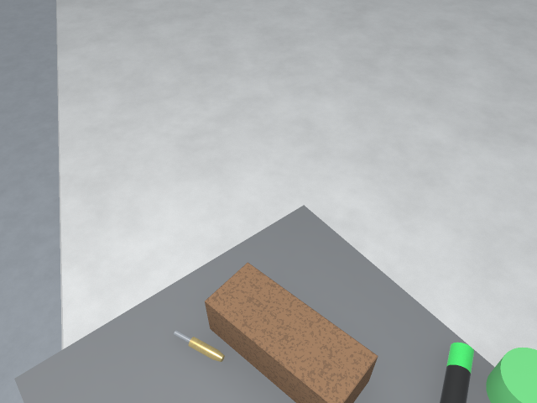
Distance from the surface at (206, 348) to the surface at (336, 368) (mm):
113 mm
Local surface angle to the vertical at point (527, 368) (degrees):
90 deg
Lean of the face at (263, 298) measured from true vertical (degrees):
90 deg
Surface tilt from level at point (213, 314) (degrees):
89 deg
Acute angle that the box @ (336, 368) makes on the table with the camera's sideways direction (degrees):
41 deg
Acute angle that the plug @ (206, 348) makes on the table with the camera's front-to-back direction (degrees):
61 deg
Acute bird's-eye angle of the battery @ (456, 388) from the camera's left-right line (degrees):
65 deg
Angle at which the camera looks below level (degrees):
46 deg
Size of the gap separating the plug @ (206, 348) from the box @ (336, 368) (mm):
10 mm
